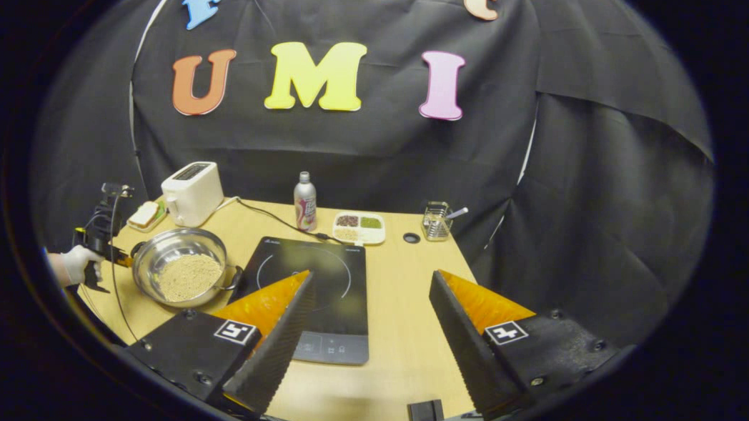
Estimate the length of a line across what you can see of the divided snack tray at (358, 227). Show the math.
True size ~ 15.8 cm
Opposite edges: (332, 228), (384, 228)
Size in the image = 384 - 332 = 52 px
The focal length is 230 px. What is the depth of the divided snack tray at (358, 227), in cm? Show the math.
Depth = focal length * true size / size in the image = 230 * 15.8 / 52 = 69.9 cm
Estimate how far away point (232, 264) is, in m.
0.483
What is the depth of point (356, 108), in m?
0.770
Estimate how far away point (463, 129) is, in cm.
78.2
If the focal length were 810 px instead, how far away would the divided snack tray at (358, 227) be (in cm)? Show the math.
Depth = focal length * true size / size in the image = 810 * 15.8 / 52 = 246.1 cm
